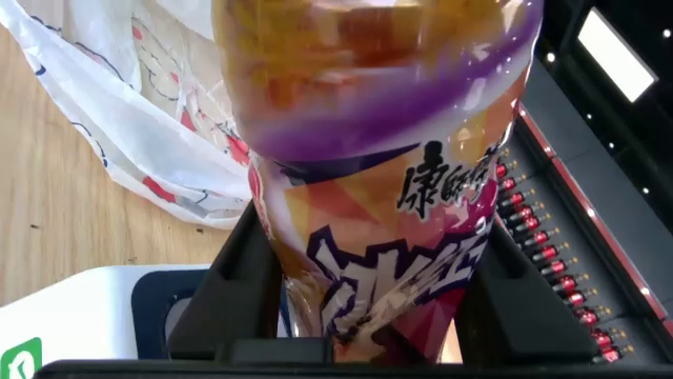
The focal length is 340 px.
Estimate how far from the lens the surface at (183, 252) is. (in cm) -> 23.4 cm
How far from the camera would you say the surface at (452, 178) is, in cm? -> 6.6 cm
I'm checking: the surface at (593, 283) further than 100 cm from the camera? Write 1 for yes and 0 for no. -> 1
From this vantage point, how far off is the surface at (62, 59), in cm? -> 18.3 cm
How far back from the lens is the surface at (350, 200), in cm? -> 6.6 cm
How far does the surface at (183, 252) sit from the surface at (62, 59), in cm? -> 13.0 cm
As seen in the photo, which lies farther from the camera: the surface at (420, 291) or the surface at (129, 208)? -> the surface at (129, 208)
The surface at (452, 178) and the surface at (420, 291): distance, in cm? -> 2.8 cm
